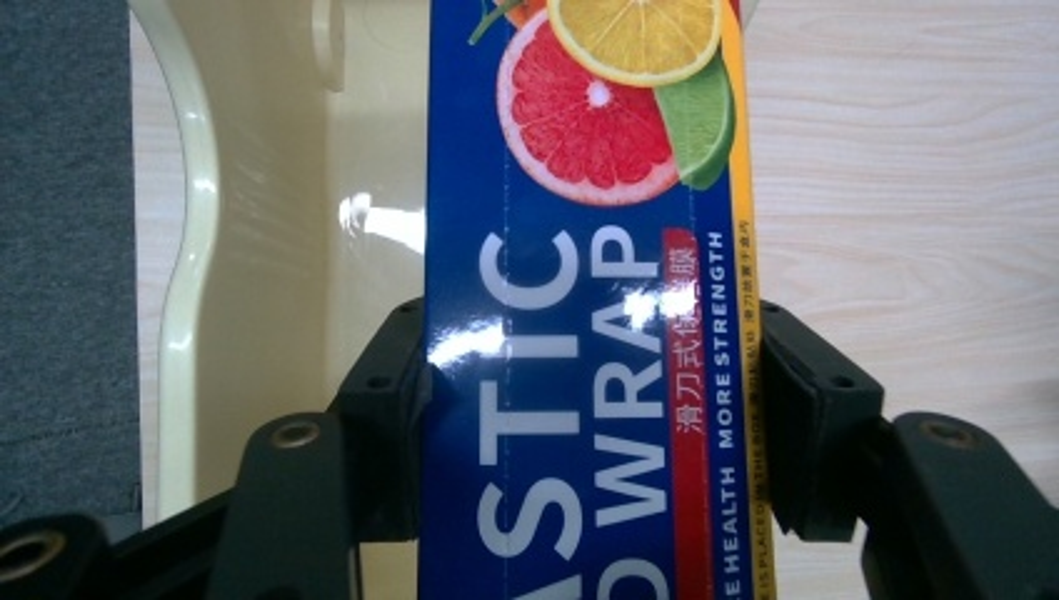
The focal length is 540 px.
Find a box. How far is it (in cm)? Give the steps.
Pixel: (593, 453)
Edges: (428, 300), (755, 298)
Size in the image = √((755 − 428)² + (300 − 298)²) = 327 px
Physical size ≈ 5.1 cm
Depth = focal length × physical size ÷ size in the image = 540 × 5.1 ÷ 327 = 8.4 cm
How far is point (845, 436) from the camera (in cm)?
7.2
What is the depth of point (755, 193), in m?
0.355
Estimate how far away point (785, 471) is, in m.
0.079
